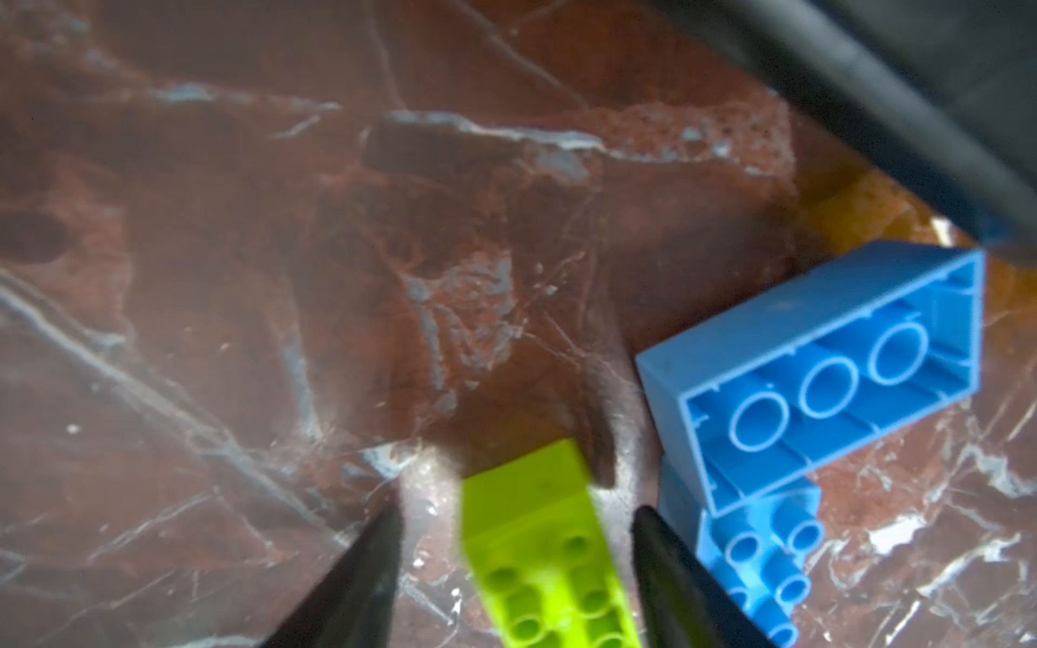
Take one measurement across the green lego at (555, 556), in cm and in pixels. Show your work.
Physical span ≈ 2.9 cm
Edges: (476, 581), (605, 542)
Span in the image = √((605 - 476)² + (581 - 542)²) = 135 px
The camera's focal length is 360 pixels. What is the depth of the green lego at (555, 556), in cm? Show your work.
Distance = focal length × physical span / span in the image = 360 × 2.9 / 135 = 7.7 cm
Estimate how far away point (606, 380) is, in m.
0.093
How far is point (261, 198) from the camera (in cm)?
7.0
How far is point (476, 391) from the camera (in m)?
0.089
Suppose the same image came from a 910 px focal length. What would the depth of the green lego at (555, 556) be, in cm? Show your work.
Distance = focal length × physical span / span in the image = 910 × 2.9 / 135 = 19.5 cm
